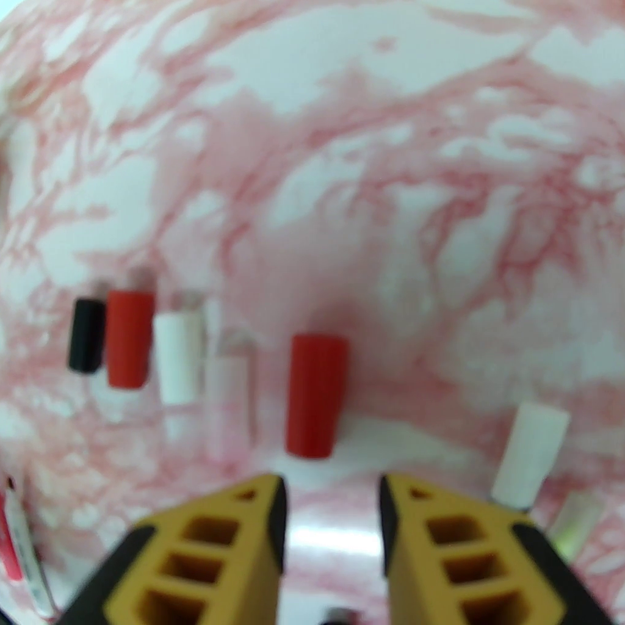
Prompt: How far does the white cap at (541, 426) sit to either side of the jaws in centimetres?
Response: To be in line with the white cap at (541, 426), the fingertips should slide 5.7 cm to the right.

Prompt: The white cap at (541, 426) — how far ahead of the fingertips along the approach axis in centimetres?
Response: In the pointing direction, the distance still to close between the jaws and the white cap at (541, 426) is 1.5 cm.

